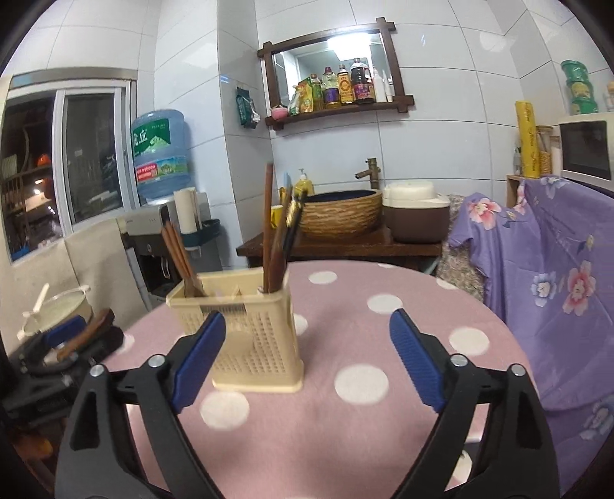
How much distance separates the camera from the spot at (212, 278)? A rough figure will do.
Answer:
Approximately 0.29 meters.
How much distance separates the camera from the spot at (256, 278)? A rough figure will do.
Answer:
Approximately 0.29 meters.
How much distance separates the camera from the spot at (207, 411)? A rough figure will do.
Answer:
Approximately 0.24 meters.
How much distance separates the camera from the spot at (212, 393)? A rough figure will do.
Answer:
Approximately 0.27 meters.
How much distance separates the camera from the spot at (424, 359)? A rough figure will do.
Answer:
Approximately 0.08 meters.
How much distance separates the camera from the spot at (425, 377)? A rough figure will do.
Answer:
Approximately 0.07 meters.
